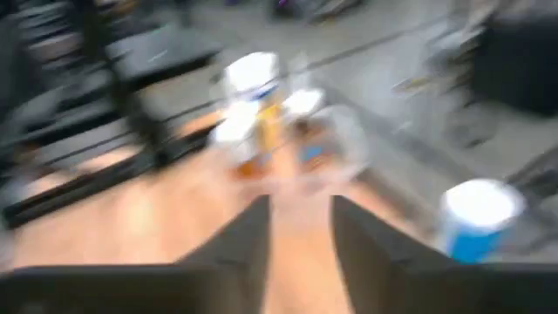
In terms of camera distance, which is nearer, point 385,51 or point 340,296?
point 340,296

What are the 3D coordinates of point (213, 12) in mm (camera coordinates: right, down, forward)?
(-1124, -2598, 4995)

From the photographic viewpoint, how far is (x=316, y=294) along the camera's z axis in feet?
1.43

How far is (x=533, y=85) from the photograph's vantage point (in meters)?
1.78

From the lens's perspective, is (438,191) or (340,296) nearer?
(340,296)

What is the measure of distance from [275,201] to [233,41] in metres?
4.37

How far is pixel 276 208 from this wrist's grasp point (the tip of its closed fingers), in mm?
377

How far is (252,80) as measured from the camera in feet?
2.02

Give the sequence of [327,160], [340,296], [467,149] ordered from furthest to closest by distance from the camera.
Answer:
[467,149] → [327,160] → [340,296]

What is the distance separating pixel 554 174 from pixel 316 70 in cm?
248.4

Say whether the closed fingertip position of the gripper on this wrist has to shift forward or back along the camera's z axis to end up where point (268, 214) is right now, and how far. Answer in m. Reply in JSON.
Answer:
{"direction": "back", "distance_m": 0.020}

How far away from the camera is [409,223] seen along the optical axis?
499 millimetres

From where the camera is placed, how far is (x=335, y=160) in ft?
1.69

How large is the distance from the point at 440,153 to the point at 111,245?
6.417ft

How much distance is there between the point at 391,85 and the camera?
2.71m

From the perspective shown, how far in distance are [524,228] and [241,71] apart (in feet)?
5.12

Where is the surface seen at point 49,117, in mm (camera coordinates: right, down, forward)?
(-766, -140, 944)

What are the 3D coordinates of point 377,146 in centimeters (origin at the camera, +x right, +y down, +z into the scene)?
(72.4, -9.2, 203.2)

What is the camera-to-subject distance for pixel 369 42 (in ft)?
11.87

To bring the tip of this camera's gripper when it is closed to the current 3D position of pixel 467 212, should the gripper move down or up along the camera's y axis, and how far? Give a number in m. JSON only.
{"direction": "down", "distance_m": 0.030}

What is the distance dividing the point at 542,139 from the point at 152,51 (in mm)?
2384

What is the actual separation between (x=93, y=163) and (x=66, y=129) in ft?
0.74

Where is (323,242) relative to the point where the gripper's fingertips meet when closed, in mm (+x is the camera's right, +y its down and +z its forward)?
(74, 131, 396)

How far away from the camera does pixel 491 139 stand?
191.8 cm

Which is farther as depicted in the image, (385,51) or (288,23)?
(288,23)

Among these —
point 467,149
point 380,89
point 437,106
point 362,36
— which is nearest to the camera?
point 467,149

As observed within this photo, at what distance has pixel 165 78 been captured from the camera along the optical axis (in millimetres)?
983
